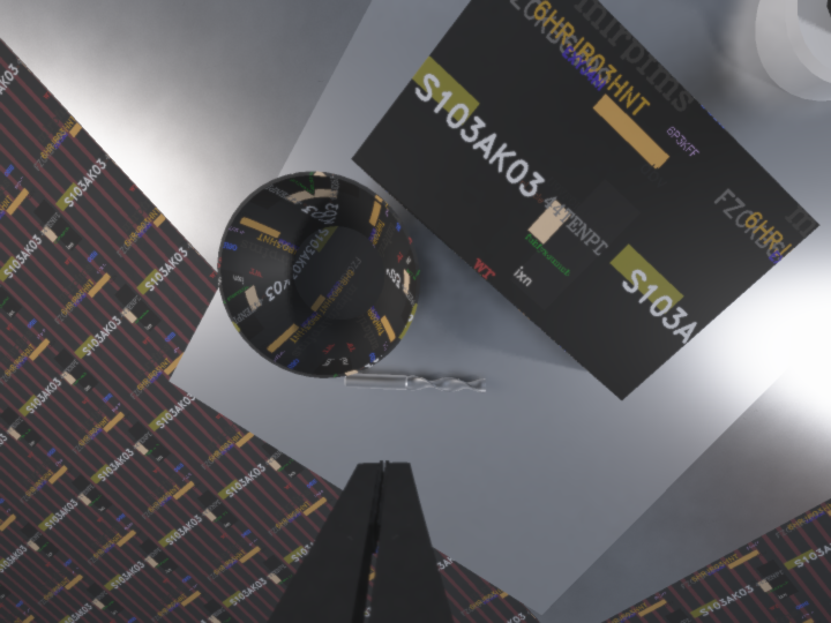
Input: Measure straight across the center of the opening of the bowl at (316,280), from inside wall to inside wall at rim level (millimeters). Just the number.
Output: 111
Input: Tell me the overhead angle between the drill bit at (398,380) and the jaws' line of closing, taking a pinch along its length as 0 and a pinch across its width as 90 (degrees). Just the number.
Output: 2
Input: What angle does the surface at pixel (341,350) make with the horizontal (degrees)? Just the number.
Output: 59
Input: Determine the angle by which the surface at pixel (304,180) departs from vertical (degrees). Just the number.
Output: 23
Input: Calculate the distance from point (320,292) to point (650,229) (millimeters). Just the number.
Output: 196
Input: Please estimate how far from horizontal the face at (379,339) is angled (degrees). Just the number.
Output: 61
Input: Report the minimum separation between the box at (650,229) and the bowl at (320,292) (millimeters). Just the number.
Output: 5
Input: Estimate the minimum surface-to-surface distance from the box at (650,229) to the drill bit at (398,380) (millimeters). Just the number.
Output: 51
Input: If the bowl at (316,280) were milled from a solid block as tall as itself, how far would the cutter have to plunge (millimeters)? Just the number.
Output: 41
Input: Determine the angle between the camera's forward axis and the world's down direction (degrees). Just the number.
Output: 12
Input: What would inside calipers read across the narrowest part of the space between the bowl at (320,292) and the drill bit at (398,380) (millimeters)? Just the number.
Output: 30
